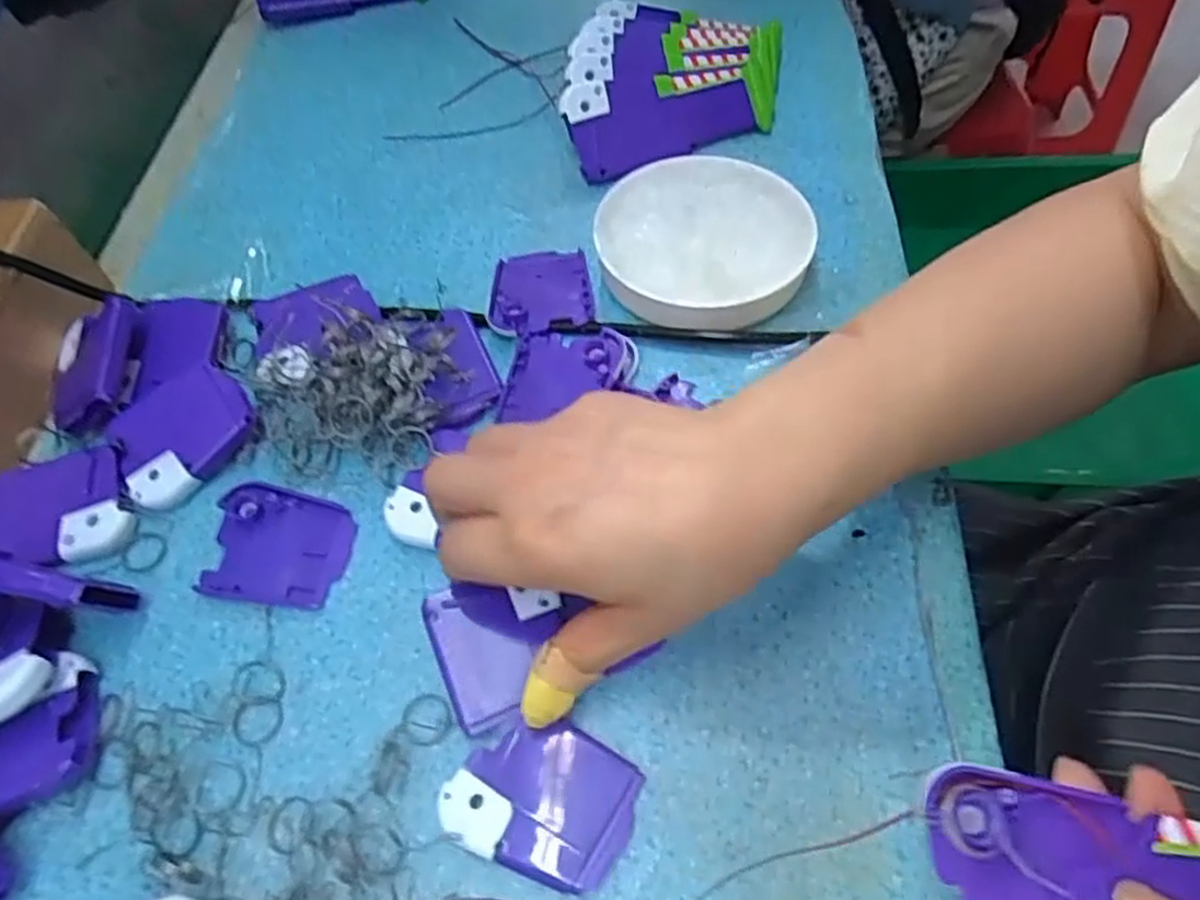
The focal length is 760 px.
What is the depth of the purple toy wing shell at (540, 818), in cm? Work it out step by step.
Edges: (471, 753), (622, 853)
True size: about 6.4 cm
Size in the image = sqrt((622 - 471)^2 + (853 - 753)^2) = 181 px
Distance = focal length * true size / size in the image = 760 * 6.4 / 181 = 26.9 cm
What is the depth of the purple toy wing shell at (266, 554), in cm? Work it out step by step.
Edges: (218, 529), (348, 564)
True size: about 5.7 cm
Size in the image = sqrt((348 - 218)^2 + (564 - 529)^2) = 135 px
Distance = focal length * true size / size in the image = 760 * 5.7 / 135 = 32.1 cm
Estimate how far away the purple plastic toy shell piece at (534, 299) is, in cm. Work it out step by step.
Edges: (489, 301), (594, 300)
True size: about 5.4 cm
Size in the image = sqrt((594 - 489)^2 + (301 - 300)^2) = 105 px
Distance = focal length * true size / size in the image = 760 * 5.4 / 105 = 39.1 cm
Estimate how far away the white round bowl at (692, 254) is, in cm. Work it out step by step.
Edges: (592, 237), (818, 237)
True size: about 11.5 cm
Size in the image = 818 - 592 = 226 px
Distance = focal length * true size / size in the image = 760 * 11.5 / 226 = 38.7 cm
